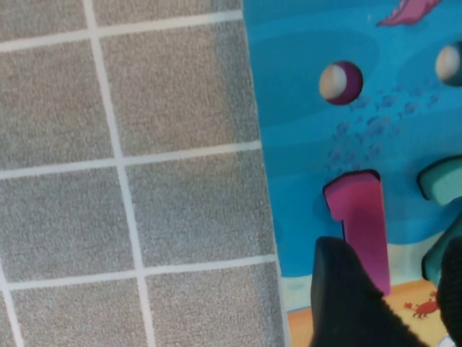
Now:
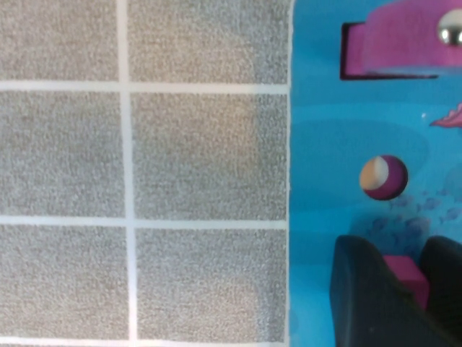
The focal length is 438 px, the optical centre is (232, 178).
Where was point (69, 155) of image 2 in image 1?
[55, 106]
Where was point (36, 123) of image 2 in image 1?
[21, 80]
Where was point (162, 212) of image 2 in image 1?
[146, 148]
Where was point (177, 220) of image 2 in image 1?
[161, 153]
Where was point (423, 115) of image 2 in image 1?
[369, 17]
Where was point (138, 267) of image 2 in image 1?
[133, 202]
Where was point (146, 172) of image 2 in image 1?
[126, 112]
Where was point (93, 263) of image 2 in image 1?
[93, 204]
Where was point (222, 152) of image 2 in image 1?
[192, 83]
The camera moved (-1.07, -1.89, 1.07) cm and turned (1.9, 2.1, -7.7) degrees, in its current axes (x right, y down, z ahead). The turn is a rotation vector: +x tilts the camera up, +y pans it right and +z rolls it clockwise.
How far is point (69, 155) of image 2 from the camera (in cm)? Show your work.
In image 1: (55, 106)
Lens distortion: small
With the camera's turn undone = (55, 106) rotated by (-1.9, -2.1, 7.7) degrees = (48, 96)
Parallax in y = 96 − 155 = -59 px
Pixels from centre = 96 − 178 = -82 px
Depth = (focal length × move down − pixels from centre × move ahead) / parallax = (438 × (-1.89) − (-82) × 1.07) / (-59) = (-827.82 − (-87.74)) / (-59) = -740.08 / (-59) = 12.5 cm
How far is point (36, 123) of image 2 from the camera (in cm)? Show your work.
In image 1: (21, 80)
Lens distortion: small
With the camera's turn undone = (21, 80) rotated by (-1.9, -2.1, 7.7) degrees = (17, 65)
Parallax in y = 65 − 123 = -58 px
Pixels from centre = 65 − 178 = -113 px
Depth = (focal length × move down − pixels from centre × move ahead) / parallax = (438 × (-1.89) − (-113) × 1.07) / (-58) = (-827.82 − (-120.91)) / (-58) = -706.91 / (-58) = 12.2 cm
